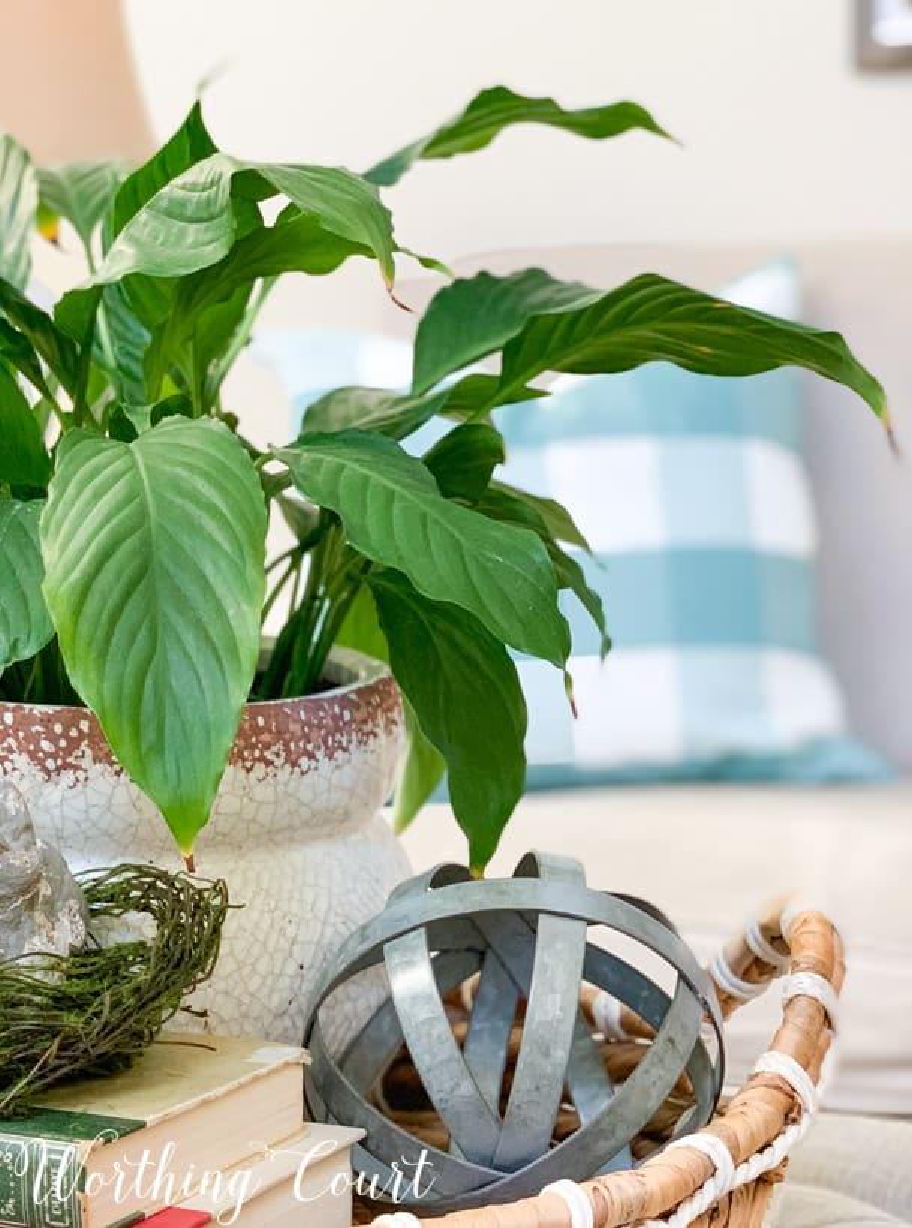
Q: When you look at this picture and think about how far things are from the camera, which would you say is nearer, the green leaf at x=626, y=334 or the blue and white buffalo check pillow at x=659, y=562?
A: The green leaf is closest.
